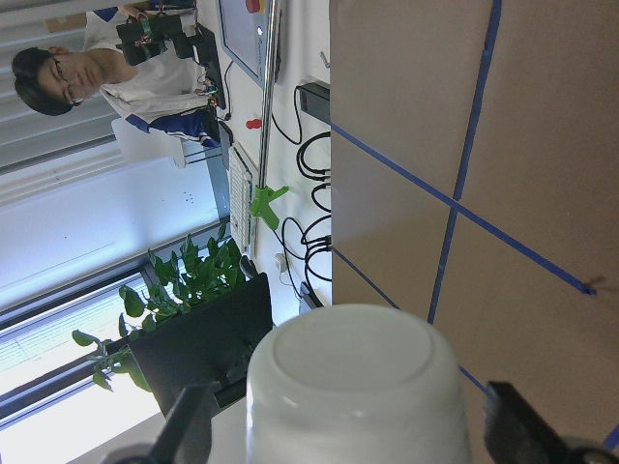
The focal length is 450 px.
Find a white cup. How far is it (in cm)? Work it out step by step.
Position in the image: (353, 382)
Opposite edges: (248, 384), (458, 384)
Apparent size = 458 - 248 = 210 px
Real size: about 5.9 cm
Distance from the camera = focal length * real size / apparent size = 450 * 5.9 / 210 = 12.6 cm
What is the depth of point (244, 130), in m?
1.140
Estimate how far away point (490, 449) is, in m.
0.140
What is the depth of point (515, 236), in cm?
44.7
